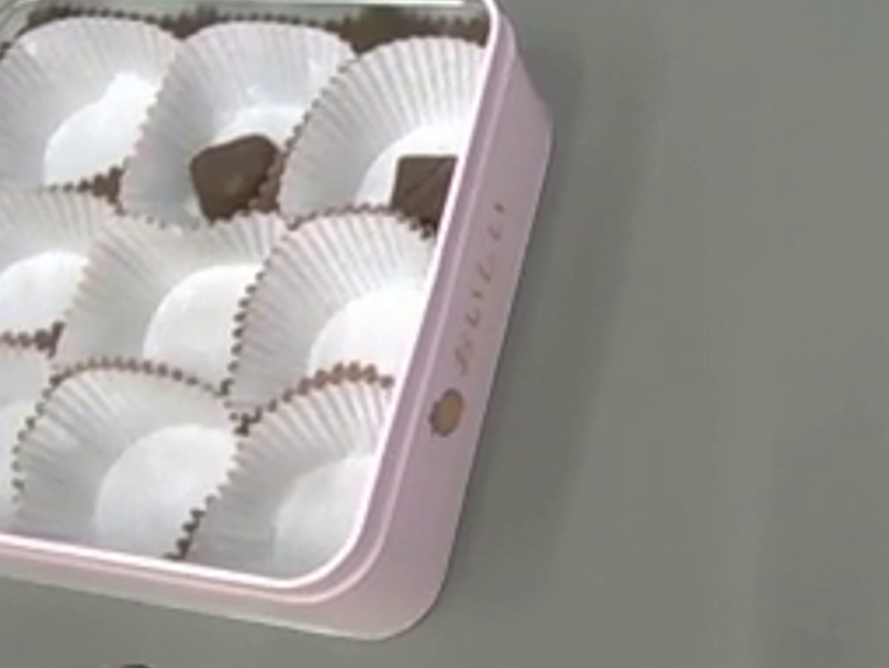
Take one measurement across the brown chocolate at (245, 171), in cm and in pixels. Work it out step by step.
Real span ≈ 2.8 cm
Edge pixels: (194, 192), (276, 159)
Span in the image = √((276 − 194)² + (192 − 159)²) = 88 px
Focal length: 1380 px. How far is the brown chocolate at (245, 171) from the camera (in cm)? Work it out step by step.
Distance = focal length × real span / span in the image = 1380 × 2.8 / 88 = 43.9 cm
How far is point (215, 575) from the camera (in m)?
0.343
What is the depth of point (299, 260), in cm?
39.5
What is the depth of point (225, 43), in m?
0.430
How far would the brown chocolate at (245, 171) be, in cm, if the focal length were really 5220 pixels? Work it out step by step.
Distance = focal length × real span / span in the image = 5220 × 2.8 / 88 = 166.1 cm
